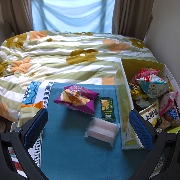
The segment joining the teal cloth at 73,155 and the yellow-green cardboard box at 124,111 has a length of 22.8 cm.
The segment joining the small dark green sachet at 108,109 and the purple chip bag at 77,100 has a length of 13.5 cm.
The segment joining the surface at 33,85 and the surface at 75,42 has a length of 74.0 cm.
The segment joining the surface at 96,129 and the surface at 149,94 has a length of 22.5 cm.
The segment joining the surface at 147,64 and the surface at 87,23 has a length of 122.2 cm.
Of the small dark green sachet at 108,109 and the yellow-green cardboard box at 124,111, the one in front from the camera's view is the yellow-green cardboard box.
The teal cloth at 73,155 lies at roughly 27.1 cm from the camera.
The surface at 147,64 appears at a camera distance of 37.0 cm.
